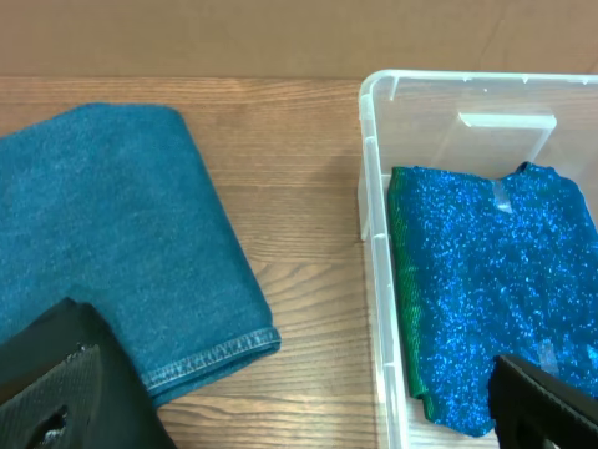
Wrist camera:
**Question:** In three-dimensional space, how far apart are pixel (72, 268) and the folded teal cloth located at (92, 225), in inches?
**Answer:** about 1.6 inches

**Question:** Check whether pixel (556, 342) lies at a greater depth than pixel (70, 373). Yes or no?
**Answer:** yes

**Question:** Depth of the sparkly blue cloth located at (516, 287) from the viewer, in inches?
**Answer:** about 13.7 inches

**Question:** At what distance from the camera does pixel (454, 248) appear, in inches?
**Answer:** about 14.1 inches

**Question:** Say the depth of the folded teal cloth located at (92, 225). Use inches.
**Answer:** about 13.8 inches

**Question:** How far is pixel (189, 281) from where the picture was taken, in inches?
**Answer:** about 13.0 inches

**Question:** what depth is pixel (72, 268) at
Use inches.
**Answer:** about 13.1 inches

